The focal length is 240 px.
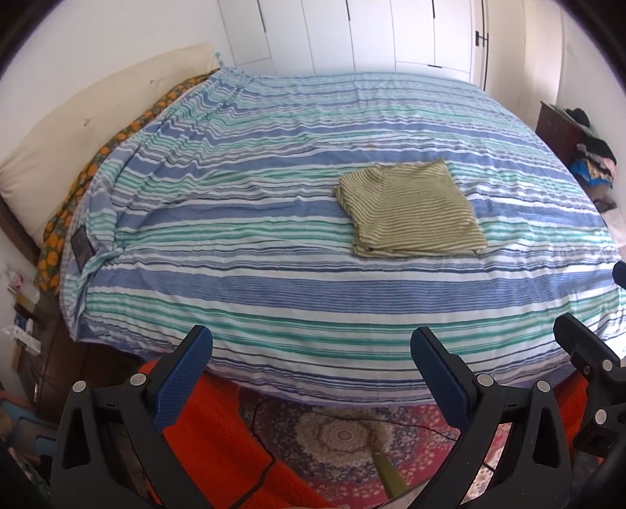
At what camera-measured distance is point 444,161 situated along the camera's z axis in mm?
494

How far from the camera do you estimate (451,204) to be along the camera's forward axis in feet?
1.298

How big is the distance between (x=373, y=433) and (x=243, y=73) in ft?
6.188

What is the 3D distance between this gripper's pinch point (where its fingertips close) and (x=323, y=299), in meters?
0.216

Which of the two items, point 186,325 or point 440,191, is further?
point 440,191

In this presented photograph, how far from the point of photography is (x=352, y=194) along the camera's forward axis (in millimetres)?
457

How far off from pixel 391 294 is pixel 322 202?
24.4 cm

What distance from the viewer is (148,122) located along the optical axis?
72.6 cm

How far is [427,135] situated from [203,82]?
1.106 meters

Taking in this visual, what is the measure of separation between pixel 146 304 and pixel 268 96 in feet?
3.841

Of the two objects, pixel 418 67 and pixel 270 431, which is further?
pixel 418 67

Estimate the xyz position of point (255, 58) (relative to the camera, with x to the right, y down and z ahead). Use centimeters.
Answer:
(-53.8, -197.2, 172.8)

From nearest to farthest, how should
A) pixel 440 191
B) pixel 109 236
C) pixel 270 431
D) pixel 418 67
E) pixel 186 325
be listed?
pixel 186 325, pixel 440 191, pixel 109 236, pixel 270 431, pixel 418 67

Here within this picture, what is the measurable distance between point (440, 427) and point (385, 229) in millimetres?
659

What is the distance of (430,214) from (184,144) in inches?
31.67

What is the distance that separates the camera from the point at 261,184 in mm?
555

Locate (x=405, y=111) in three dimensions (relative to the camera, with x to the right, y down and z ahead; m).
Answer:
(0.354, -0.548, 0.733)

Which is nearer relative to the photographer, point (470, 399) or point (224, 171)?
point (470, 399)

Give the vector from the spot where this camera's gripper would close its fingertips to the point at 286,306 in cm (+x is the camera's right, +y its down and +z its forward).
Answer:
(-3.4, 3.5, 21.6)

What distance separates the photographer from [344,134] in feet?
2.184

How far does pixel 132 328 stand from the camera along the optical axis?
1.228 ft

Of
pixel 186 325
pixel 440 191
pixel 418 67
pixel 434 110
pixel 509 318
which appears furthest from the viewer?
pixel 418 67

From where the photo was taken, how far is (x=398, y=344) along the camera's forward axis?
29.0 cm

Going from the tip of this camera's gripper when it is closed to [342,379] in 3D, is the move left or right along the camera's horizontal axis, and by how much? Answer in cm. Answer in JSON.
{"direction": "right", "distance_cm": 4.3}

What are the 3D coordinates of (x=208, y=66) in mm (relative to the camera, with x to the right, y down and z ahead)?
(-685, -1295, 1137)

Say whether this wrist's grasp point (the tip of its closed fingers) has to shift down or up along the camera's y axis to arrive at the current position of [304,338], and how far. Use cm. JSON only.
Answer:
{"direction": "down", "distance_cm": 7.5}

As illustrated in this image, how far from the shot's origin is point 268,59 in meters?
1.738
